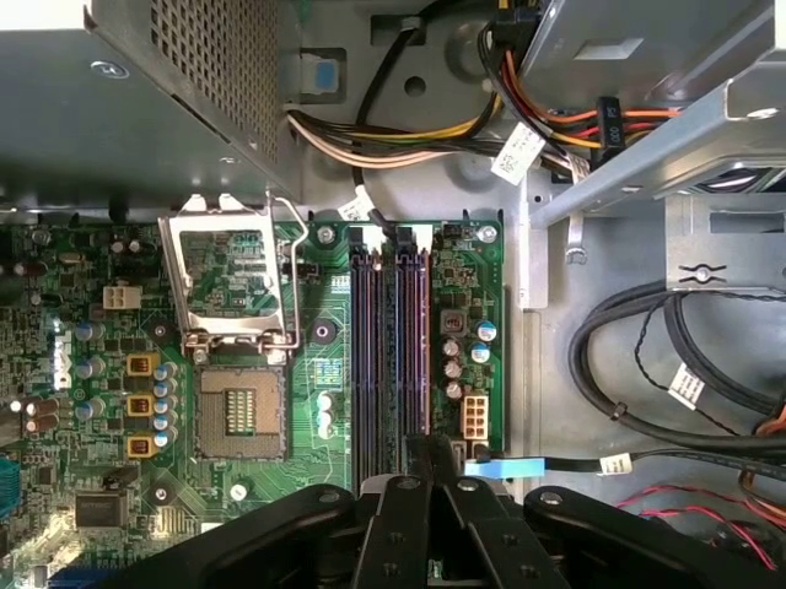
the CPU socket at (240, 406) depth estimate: 22.0 centimetres
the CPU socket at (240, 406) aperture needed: 4.1 centimetres
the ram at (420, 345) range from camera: 21.0 centimetres
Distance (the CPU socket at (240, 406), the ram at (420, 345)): 8.7 centimetres
